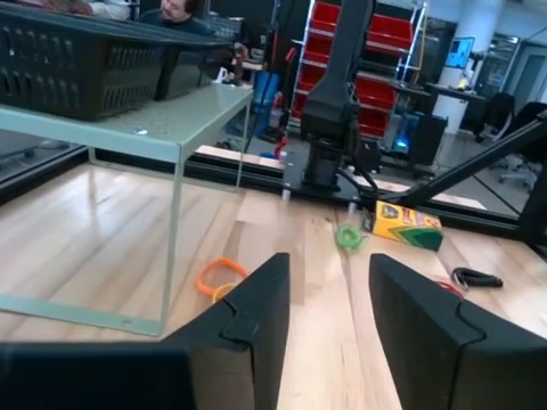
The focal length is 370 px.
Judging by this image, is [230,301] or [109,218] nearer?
[230,301]

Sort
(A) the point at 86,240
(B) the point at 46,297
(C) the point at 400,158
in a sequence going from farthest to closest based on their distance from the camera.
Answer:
(C) the point at 400,158 > (A) the point at 86,240 > (B) the point at 46,297

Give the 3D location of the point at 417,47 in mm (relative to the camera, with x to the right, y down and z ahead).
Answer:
(1465, -1601, 3648)

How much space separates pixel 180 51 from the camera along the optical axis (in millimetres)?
328

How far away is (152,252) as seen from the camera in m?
0.390

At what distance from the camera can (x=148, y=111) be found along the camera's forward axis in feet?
0.969

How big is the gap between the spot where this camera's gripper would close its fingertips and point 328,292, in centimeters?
27.9

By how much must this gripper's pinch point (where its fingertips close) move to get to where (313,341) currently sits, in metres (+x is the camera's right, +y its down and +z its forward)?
(0.017, 0.095, 0.200)

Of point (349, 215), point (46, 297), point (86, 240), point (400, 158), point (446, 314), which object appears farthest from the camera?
point (400, 158)

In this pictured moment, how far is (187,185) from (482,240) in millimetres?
472

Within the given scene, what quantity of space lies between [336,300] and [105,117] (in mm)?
259

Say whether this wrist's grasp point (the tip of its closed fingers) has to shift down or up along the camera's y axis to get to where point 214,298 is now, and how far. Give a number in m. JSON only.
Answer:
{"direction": "down", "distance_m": 0.065}

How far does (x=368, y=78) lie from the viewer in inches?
143.18

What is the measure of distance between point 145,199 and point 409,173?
3.324m

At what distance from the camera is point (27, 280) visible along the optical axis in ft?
1.055

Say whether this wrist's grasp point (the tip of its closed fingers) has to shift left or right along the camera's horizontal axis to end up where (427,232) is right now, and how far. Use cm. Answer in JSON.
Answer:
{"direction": "right", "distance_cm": 19.8}

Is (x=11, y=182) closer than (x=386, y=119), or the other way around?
(x=11, y=182)

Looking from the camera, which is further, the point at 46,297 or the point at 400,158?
the point at 400,158

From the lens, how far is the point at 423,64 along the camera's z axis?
11.983ft

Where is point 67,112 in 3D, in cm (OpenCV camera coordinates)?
(-12.6, -5.7, 23.4)

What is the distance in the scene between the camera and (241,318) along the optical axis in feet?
0.222

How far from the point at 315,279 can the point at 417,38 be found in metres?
3.961

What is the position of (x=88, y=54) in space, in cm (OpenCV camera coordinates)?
(-10.4, -8.5, 21.5)

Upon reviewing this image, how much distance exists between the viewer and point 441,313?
0.216 feet

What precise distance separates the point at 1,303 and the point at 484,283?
0.488 meters

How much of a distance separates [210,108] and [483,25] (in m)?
4.293

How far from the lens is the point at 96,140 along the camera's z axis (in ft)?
0.766
